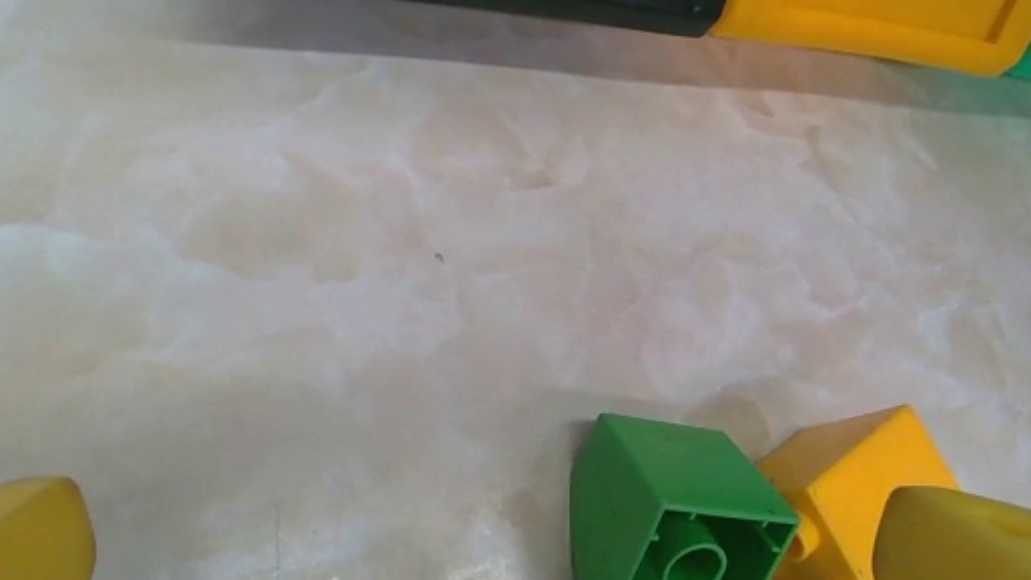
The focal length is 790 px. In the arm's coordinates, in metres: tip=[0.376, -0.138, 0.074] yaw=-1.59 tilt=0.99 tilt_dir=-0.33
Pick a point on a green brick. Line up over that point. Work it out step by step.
Green brick: at (674, 532)
Where the gripper would land: (342, 559)
Offset right in the image ≈ 0.057 m
Offset up in the image ≈ 0.006 m
Image right, in the arm's axes = (cos(yaw), sin(yaw)) = (cos(-1.59), sin(-1.59)) = (-0.019, -1.000)
Image up, in the arm's axes = (-sin(yaw), cos(yaw)) = (1.000, -0.019)
Move = offset right * image right + offset up * image up = 0.057 * (-0.019, -1.000) + 0.006 * (1.000, -0.019) = (0.005, -0.057) m
Target = tip + move = (0.376, -0.138) + (0.005, -0.057) = (0.381, -0.195) m
Distance to move = sqrt(0.005^2 + (-0.057)^2) = 0.057 m
Lined up before the move (within 0.02 m)? 0.057 >= 0.02, so no
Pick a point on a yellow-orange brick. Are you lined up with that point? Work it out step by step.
Yellow-orange brick: at (851, 518)
Where the gripper would land: (342, 559)
Offset right in the image ≈ 0.090 m
Offset up in the image ≈ 0.009 m
Image right, in the arm's axes = (cos(yaw), sin(yaw)) = (cos(-1.59), sin(-1.59)) = (-0.019, -1.000)
Image up, in the arm's axes = (-sin(yaw), cos(yaw)) = (1.000, -0.019)
Move = offset right * image right + offset up * image up = 0.090 * (-0.019, -1.000) + 0.009 * (1.000, -0.019) = (0.007, -0.090) m
Target = tip + move = (0.376, -0.138) + (0.007, -0.090) = (0.383, -0.228) m
Distance to move = sqrt(0.007^2 + (-0.090)^2) = 0.090 m
Lined up (within 0.02 m)? 0.090 >= 0.02, so no
